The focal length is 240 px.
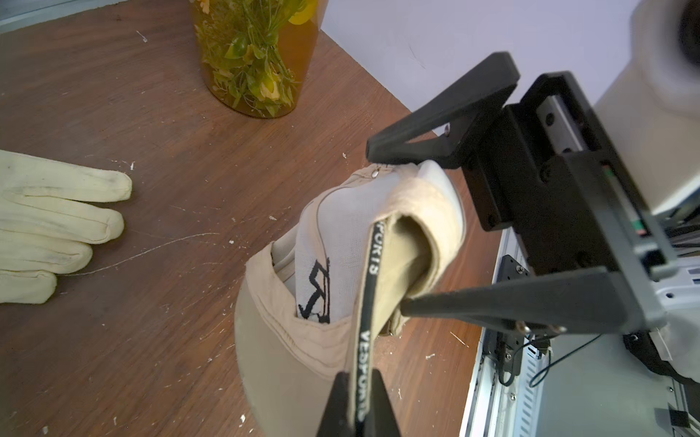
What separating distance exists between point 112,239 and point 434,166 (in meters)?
0.305

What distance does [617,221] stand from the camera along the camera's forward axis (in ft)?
0.313

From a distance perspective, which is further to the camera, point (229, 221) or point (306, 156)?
point (306, 156)

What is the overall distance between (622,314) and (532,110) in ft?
0.342

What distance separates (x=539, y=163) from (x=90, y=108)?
442mm

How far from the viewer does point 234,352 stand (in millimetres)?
256

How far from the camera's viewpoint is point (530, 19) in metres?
0.381

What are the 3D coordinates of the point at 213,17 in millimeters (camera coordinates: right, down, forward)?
(-155, -234, 278)

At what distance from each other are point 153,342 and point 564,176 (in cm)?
33.1

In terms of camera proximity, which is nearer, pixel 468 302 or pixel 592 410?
pixel 468 302

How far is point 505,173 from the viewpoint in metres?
0.147

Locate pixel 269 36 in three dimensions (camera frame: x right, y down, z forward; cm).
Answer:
(-9.5, -22.0, 28.7)

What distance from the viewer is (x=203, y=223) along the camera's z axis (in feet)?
0.947

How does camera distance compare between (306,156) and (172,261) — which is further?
(306,156)

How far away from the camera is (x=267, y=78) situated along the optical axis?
0.329 meters

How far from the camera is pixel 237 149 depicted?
1.118 ft

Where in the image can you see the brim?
(280, 359)

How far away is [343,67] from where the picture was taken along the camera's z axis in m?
0.504
